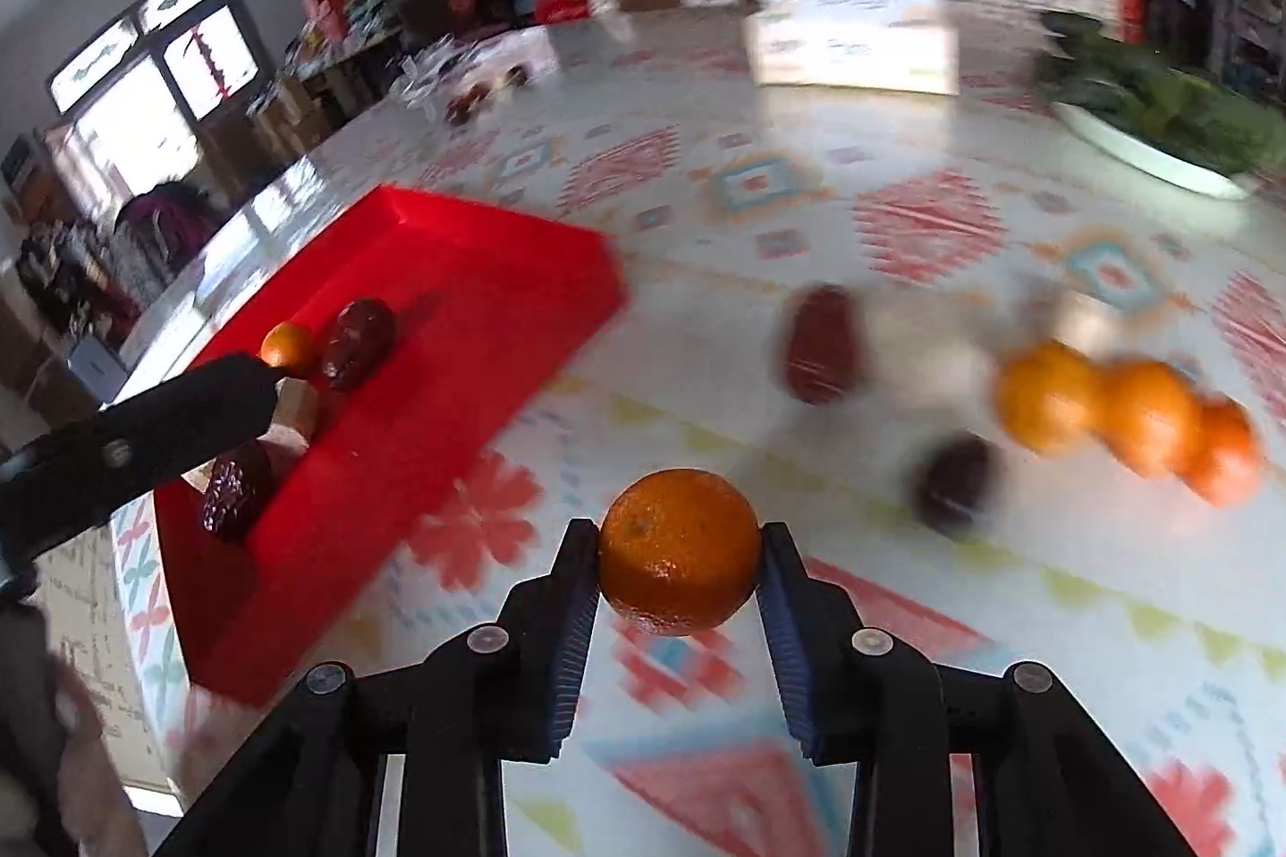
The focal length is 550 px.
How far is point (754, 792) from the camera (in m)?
0.108
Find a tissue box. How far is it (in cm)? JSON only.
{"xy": [792, 52], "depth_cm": 32.1}
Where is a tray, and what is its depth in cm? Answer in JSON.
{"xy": [494, 294], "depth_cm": 25.5}
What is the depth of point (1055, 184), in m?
0.224
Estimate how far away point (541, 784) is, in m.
0.119
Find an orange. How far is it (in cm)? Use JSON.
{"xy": [682, 536], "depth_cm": 10.2}
